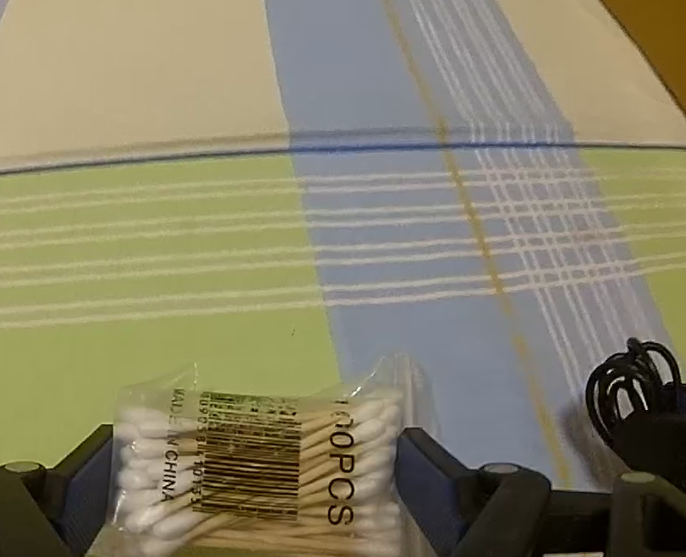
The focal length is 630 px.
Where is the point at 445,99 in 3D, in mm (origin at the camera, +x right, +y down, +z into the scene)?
(51, -87, 299)

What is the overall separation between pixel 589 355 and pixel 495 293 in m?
0.046

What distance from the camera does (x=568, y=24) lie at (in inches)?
14.35

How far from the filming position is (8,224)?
0.723 ft

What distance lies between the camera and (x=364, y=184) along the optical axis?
260 mm

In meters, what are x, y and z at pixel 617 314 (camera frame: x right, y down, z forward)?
(0.115, 0.015, 0.247)

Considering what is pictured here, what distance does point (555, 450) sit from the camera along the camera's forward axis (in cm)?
20.9

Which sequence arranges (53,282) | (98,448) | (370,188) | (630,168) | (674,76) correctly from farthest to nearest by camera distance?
1. (674,76)
2. (630,168)
3. (370,188)
4. (53,282)
5. (98,448)

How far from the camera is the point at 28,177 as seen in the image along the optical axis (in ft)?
0.765

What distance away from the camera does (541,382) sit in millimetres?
223

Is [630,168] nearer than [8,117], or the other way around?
[8,117]

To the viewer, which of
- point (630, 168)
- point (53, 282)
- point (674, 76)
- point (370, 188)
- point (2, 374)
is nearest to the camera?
point (2, 374)

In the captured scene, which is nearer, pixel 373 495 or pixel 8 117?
pixel 373 495

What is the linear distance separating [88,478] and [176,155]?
16.8 cm

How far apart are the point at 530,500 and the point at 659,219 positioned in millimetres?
238

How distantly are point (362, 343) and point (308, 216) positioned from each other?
0.188 ft

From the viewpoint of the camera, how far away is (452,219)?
25.8 cm

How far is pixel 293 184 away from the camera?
254mm

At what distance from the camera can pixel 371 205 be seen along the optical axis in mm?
254

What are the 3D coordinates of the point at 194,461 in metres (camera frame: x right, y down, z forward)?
(-0.033, 0.041, 0.134)

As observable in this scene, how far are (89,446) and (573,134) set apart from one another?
0.273 metres

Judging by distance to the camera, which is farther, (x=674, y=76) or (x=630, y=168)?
(x=674, y=76)

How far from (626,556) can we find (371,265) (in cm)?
17.5
